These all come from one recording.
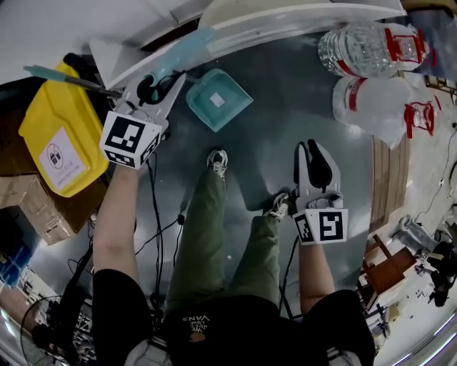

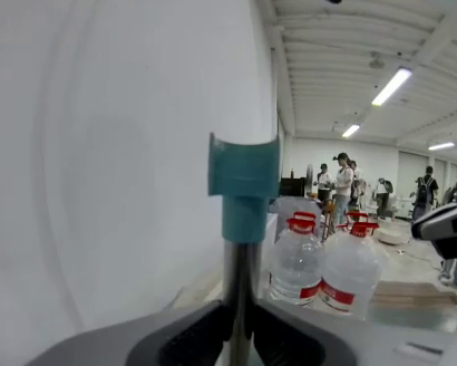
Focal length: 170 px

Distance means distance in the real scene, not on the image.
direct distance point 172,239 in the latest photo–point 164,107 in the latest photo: 0.35m
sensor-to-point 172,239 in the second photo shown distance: 0.43m
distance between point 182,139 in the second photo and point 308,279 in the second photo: 0.72m
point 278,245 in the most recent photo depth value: 0.71m
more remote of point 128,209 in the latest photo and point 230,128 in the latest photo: Point 230,128 in the latest photo
